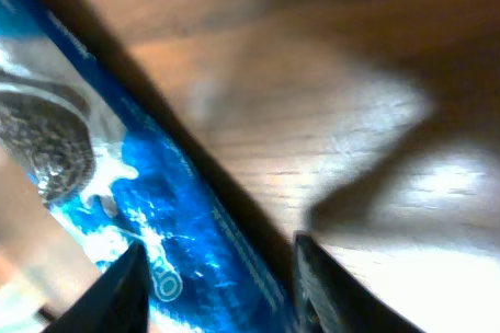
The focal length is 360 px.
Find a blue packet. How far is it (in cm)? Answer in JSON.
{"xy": [124, 192], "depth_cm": 9.4}
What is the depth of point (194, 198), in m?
0.09
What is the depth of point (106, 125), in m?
0.09
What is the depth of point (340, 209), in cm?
8.2
